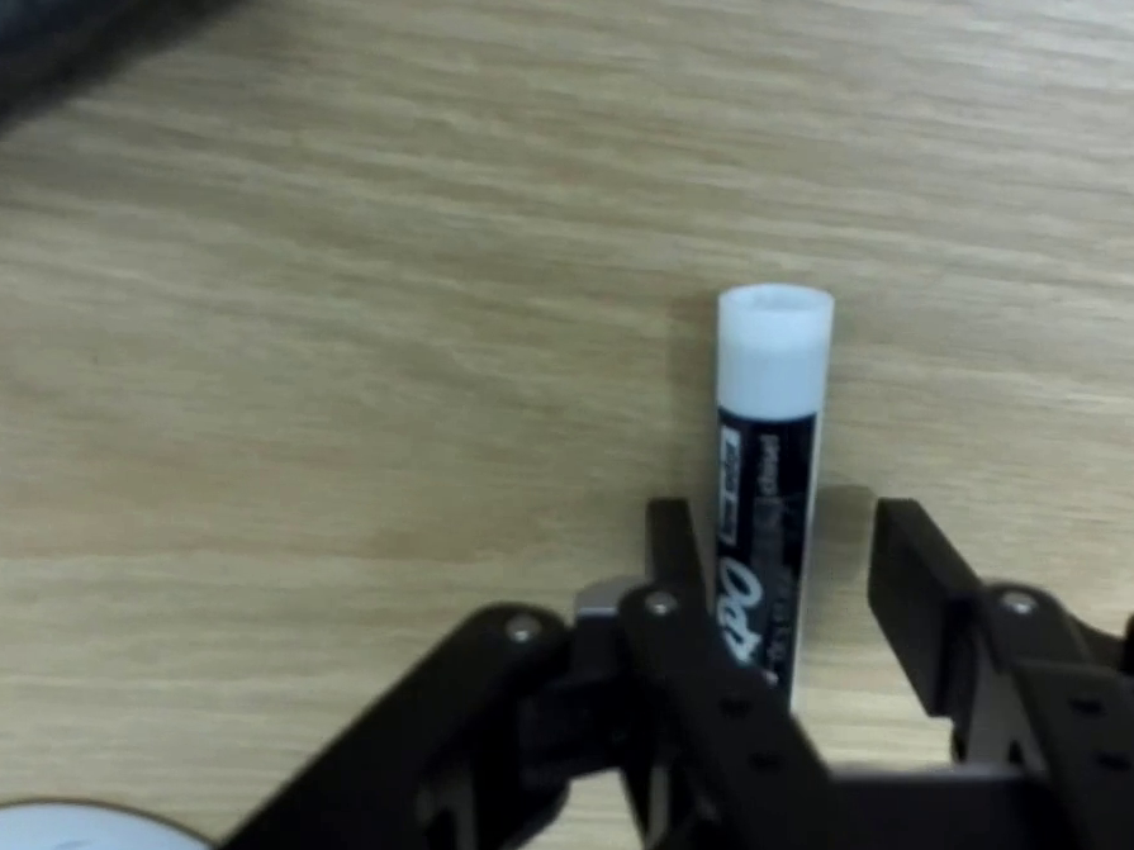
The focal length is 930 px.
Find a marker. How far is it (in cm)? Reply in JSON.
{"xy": [768, 494], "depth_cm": 15.5}
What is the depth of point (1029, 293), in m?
0.160
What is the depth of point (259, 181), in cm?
14.5
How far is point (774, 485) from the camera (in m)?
0.154
